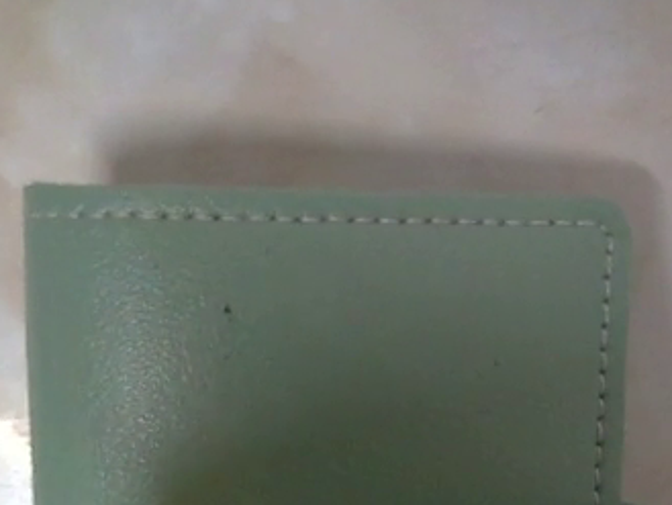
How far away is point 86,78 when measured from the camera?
0.12 m

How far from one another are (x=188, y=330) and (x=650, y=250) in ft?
0.21

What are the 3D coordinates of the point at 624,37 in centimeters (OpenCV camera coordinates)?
(4.1, -3.0, 11.1)

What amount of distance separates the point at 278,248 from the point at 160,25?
0.139ft

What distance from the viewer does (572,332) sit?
0.10 metres

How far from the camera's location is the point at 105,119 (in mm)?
117

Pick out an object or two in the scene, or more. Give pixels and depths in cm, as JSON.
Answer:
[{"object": "card holder", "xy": [325, 416], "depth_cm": 9.3}]

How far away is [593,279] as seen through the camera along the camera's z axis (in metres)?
0.10

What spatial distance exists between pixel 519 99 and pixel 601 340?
0.04m

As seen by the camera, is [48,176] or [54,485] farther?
[48,176]

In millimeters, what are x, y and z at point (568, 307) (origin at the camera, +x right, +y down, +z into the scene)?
(28, 7, 95)

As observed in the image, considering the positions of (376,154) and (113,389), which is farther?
(376,154)

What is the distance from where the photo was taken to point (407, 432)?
93 mm

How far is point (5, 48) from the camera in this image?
0.388 feet

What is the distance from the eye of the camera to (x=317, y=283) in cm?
9.4

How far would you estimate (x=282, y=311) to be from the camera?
0.306 ft

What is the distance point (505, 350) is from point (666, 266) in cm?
3.4
